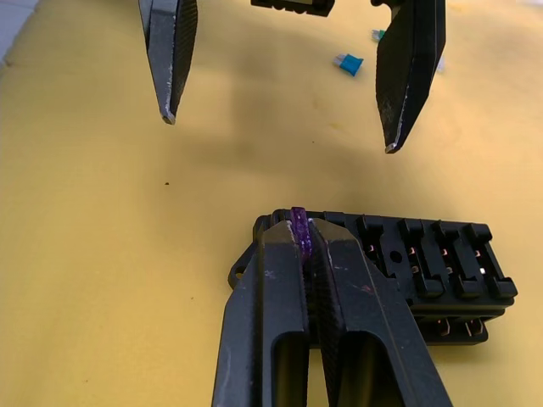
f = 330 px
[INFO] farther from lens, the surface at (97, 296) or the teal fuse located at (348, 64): The teal fuse located at (348, 64)
